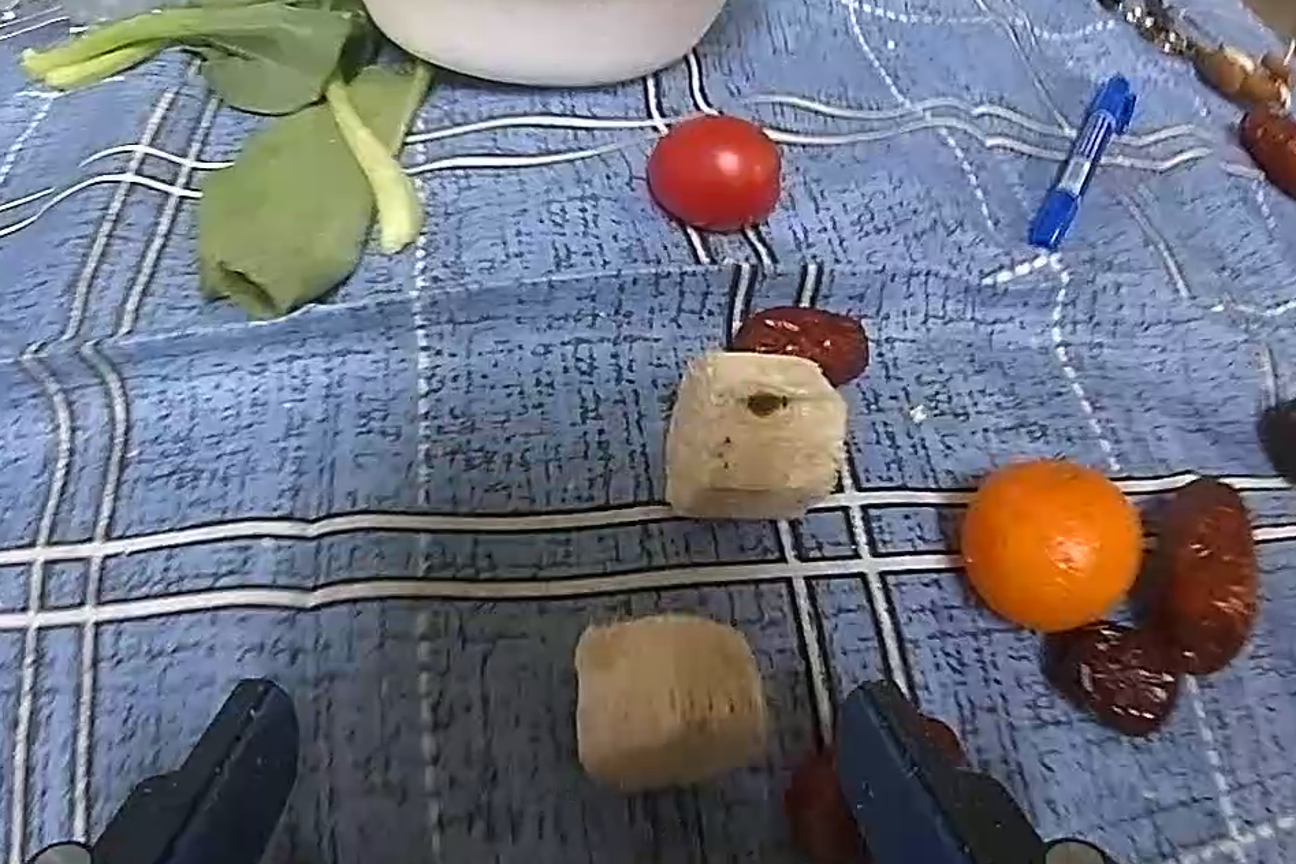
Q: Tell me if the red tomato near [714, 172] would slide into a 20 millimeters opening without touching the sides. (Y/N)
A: N
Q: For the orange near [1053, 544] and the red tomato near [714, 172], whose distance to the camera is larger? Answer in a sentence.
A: The red tomato, it's more distant.
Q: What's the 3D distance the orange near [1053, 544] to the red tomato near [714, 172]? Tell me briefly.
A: Estimated: 115 millimeters.
